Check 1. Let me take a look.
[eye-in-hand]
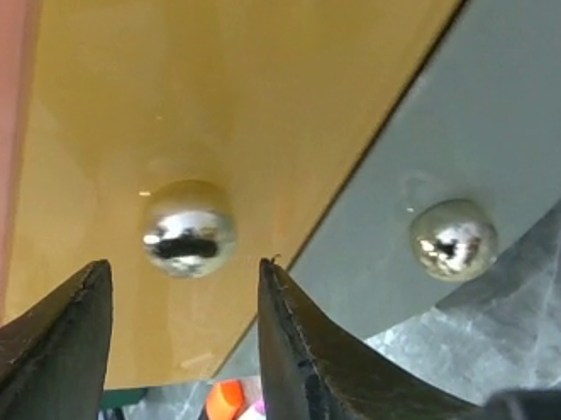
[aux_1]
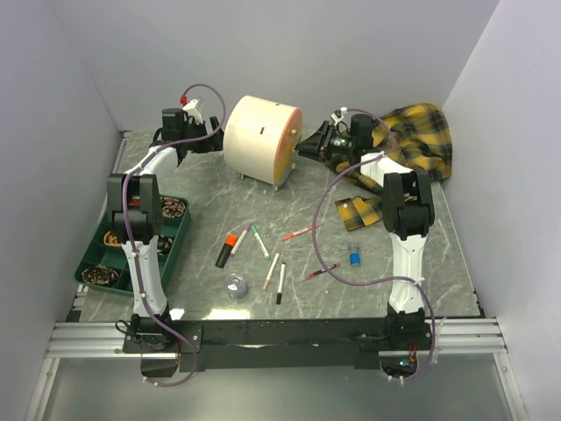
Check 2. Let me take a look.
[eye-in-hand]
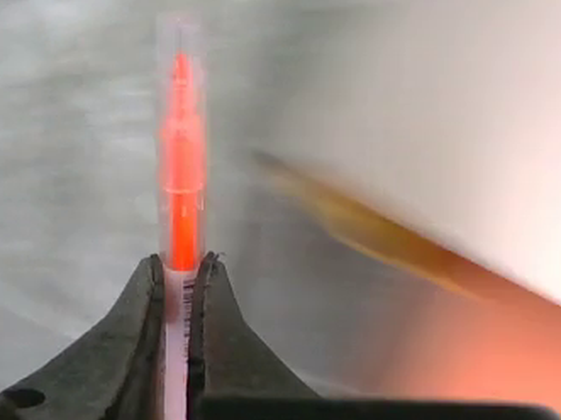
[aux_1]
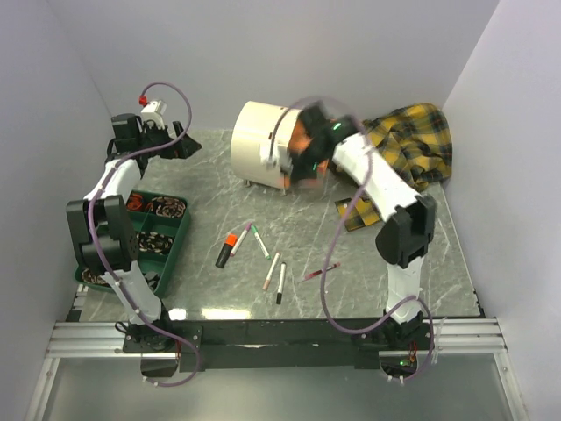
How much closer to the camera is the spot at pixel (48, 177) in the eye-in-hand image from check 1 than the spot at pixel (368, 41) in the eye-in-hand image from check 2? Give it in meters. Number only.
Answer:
0.196
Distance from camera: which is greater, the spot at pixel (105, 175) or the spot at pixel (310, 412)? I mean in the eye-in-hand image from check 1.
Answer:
spot at pixel (105, 175)
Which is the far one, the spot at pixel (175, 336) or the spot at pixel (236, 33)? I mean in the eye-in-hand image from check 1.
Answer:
spot at pixel (175, 336)
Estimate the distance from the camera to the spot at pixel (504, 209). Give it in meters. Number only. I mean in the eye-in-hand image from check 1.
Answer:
0.199
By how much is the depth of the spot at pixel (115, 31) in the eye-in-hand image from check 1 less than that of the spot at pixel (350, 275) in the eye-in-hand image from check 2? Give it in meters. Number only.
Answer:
0.274
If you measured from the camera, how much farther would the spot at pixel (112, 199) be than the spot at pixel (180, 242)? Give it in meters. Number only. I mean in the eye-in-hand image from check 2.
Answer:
0.199
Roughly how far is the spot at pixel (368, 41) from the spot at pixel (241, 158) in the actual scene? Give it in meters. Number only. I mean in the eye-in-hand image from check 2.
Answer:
0.088
